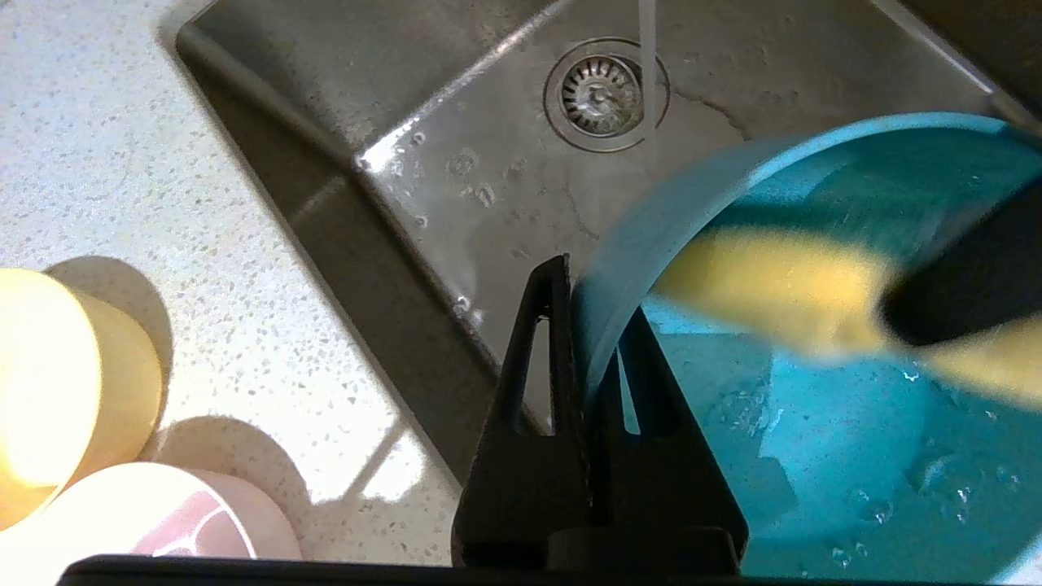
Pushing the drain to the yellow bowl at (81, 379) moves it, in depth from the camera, closer
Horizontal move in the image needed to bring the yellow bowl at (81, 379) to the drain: right.
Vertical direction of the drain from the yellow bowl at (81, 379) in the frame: up
